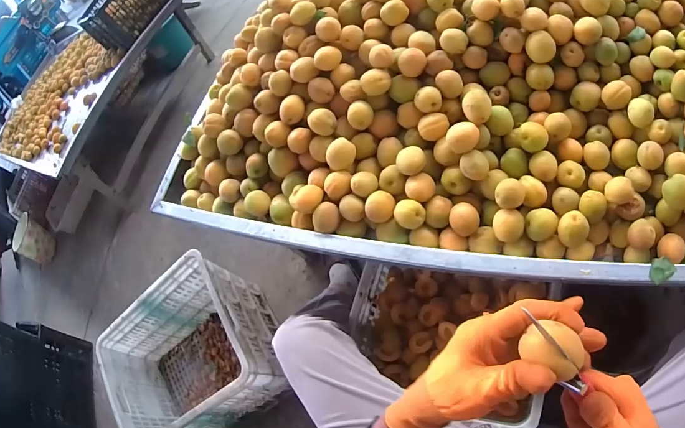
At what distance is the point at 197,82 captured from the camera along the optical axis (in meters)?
1.714

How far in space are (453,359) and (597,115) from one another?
43.7 centimetres

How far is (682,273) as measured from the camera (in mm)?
333

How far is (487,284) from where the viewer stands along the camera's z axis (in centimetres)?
68.3

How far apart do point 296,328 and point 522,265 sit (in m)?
0.336

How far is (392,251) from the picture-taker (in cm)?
51.0

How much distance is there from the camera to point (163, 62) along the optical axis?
1714mm

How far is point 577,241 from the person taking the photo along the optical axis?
1.360 ft

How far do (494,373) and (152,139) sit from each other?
1.611 m

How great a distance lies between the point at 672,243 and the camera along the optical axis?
35.0 cm

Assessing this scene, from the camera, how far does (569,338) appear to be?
0.662ft

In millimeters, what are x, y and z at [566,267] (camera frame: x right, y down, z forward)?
(271, 73, 410)

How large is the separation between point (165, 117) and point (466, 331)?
165.4cm

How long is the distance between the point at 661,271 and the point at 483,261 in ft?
0.769

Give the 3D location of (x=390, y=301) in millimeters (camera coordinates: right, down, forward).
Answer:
(86, 168, 720)

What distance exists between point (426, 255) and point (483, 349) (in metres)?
0.258

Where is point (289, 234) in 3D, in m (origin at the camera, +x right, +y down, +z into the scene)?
(-0.081, 0.032, 0.581)

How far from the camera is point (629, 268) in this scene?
367 millimetres
